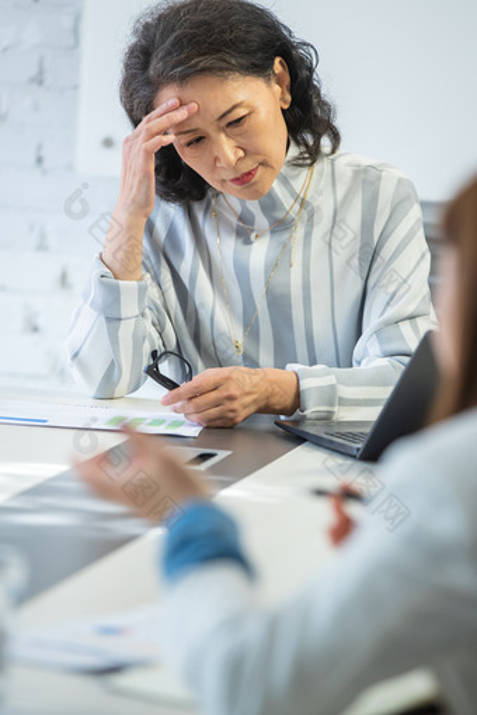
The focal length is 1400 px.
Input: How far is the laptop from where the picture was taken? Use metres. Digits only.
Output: 1.47
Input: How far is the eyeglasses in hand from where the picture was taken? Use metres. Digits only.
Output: 1.76
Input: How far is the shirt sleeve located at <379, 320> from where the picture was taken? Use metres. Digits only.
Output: 1.81
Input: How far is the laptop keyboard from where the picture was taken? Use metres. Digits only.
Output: 1.58
